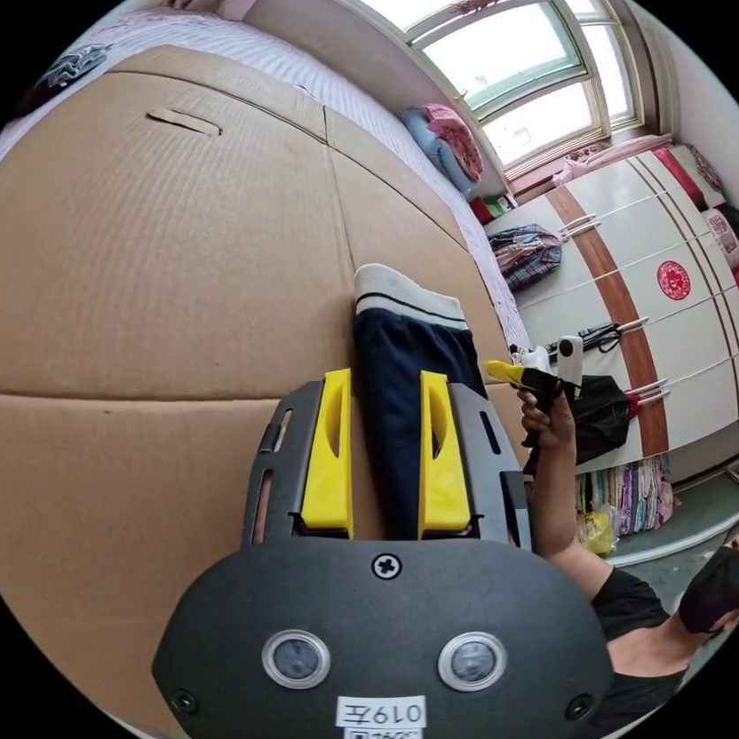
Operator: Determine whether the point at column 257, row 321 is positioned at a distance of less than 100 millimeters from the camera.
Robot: no
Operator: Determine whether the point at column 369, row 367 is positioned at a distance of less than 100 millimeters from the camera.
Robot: no
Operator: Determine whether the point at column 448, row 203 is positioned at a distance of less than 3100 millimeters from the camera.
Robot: yes
